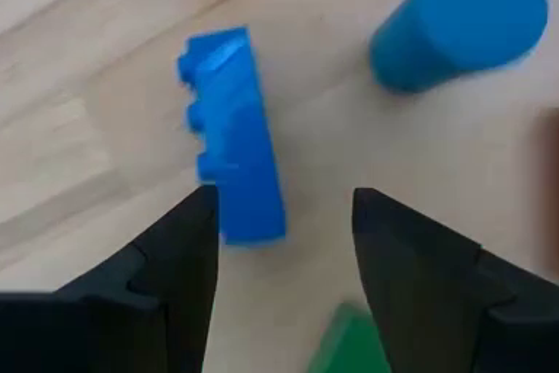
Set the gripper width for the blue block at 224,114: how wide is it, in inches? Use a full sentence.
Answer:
Width-wise, the blue block at 224,114 comes in at 0.8 inches.
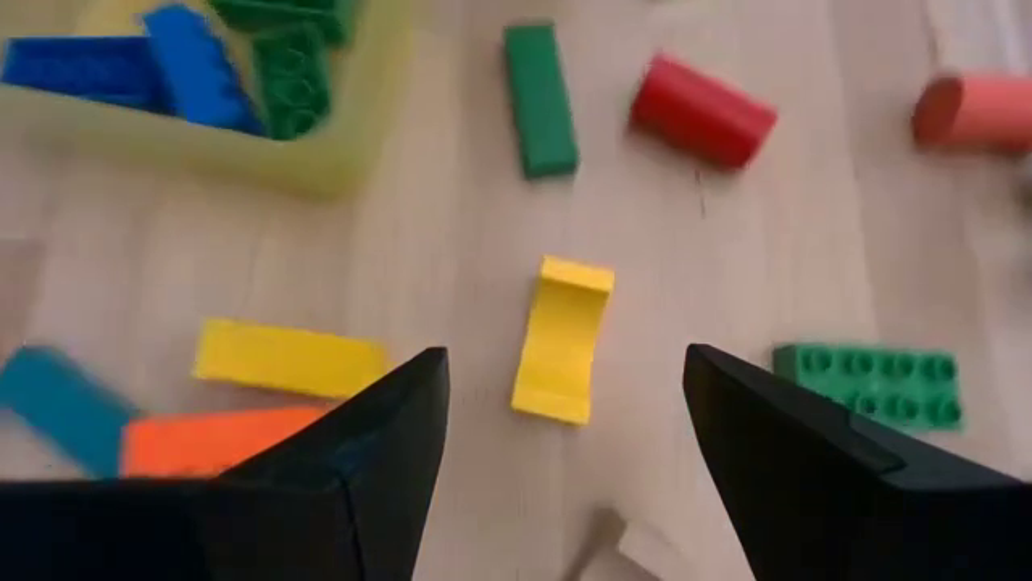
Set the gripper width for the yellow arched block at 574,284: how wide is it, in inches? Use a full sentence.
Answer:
Width-wise, the yellow arched block at 574,284 comes in at 1.1 inches.
